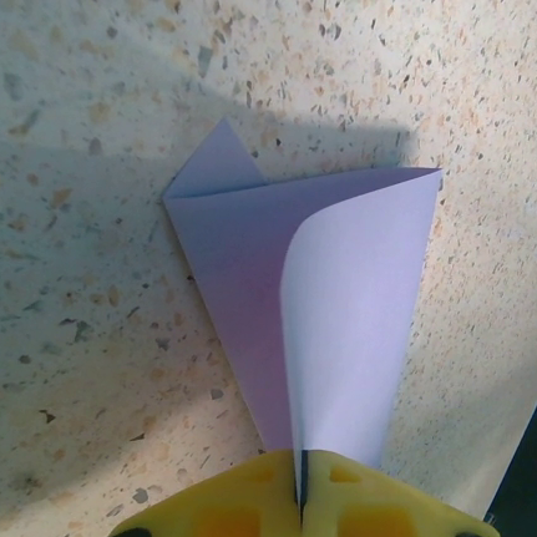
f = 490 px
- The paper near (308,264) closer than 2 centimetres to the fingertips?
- nope
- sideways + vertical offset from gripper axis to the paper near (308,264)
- right by 0.1 centimetres, up by 3.6 centimetres
